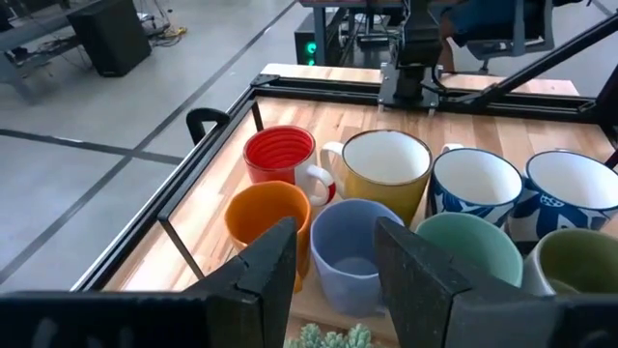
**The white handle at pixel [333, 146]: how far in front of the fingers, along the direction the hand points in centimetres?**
26.8 centimetres

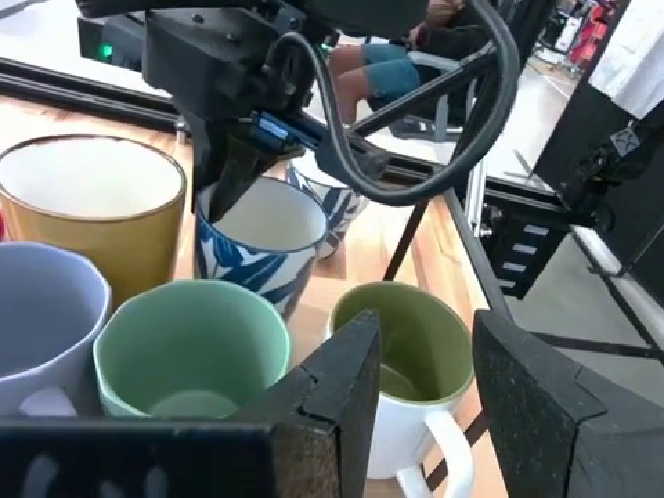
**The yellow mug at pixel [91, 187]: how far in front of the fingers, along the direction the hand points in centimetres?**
17.5 centimetres

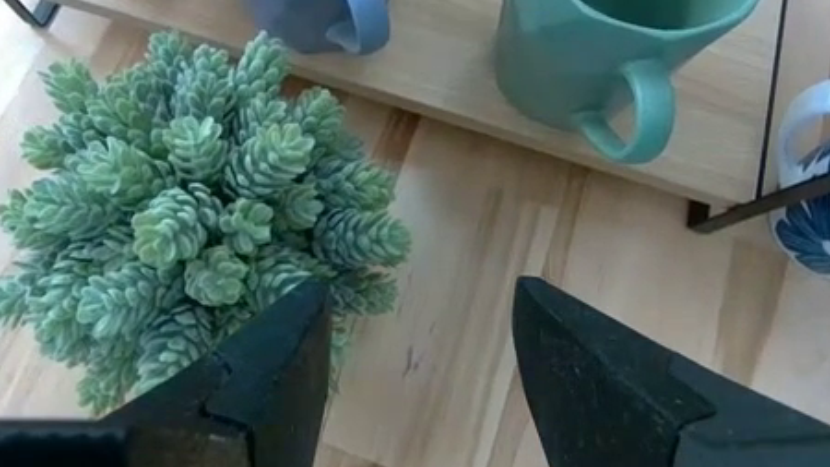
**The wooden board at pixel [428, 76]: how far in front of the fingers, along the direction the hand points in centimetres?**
20.2 centimetres

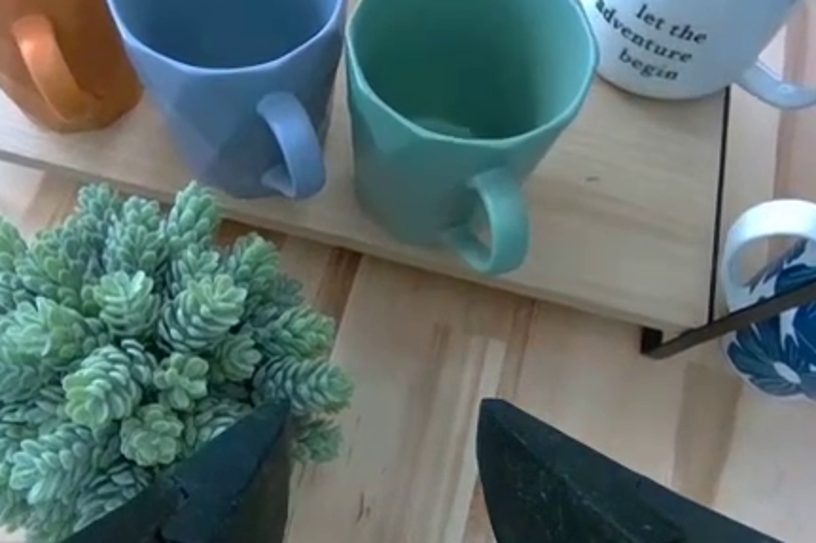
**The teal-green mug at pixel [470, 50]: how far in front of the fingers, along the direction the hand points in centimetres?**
19.2 centimetres

